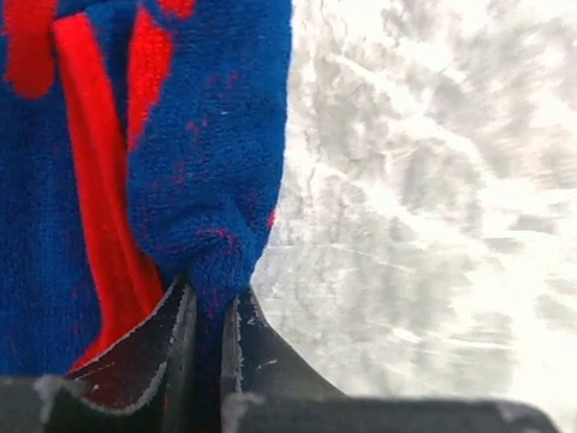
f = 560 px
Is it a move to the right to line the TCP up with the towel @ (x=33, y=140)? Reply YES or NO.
NO.
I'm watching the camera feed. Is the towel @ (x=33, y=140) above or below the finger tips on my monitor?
Above.
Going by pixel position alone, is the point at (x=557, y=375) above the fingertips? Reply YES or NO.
NO.
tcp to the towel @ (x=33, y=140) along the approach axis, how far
1.6 cm.
